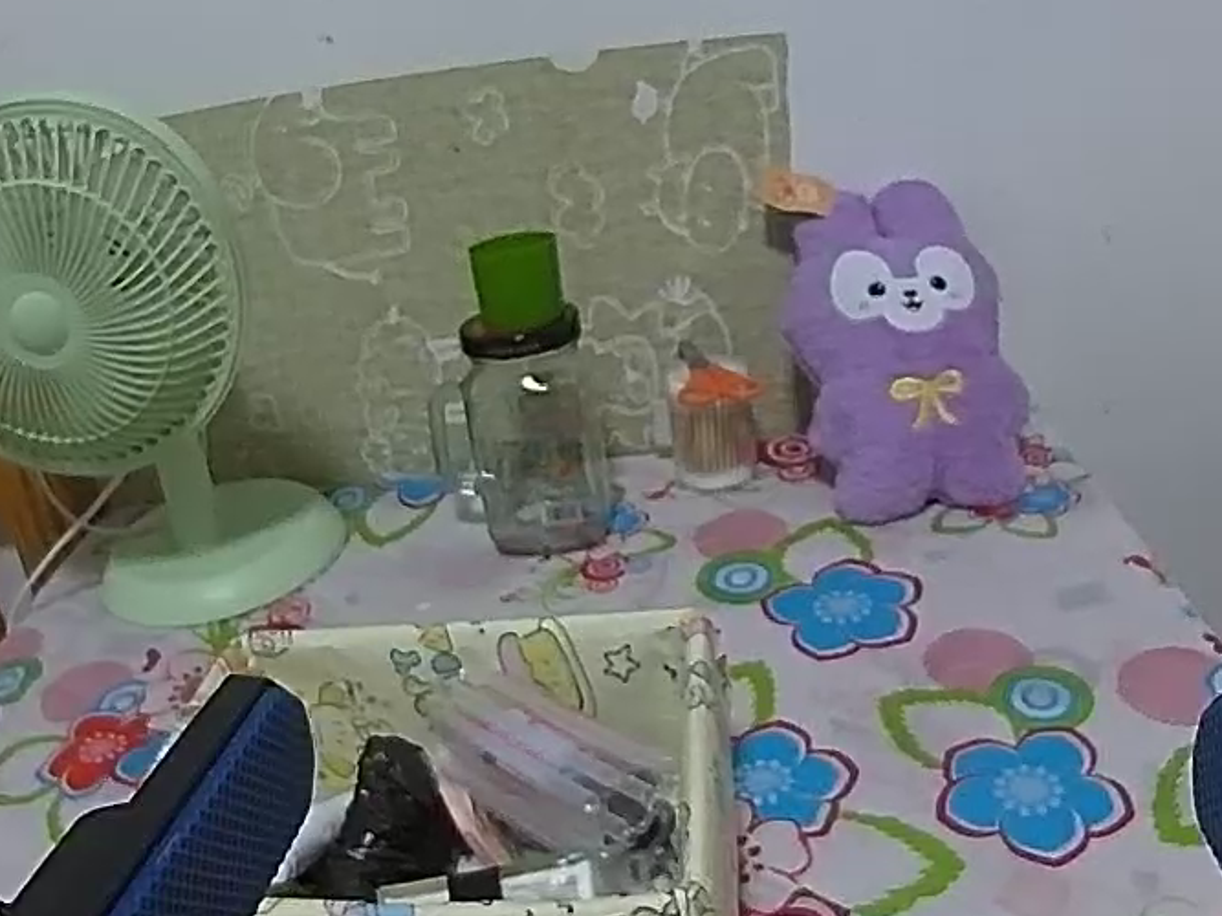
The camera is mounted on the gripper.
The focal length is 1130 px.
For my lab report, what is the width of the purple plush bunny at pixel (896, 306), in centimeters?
11.9 cm.
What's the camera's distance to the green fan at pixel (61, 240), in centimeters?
49.5 cm.
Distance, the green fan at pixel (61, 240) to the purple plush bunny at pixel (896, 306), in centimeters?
48.0 cm.
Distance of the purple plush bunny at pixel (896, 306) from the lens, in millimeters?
685 mm.
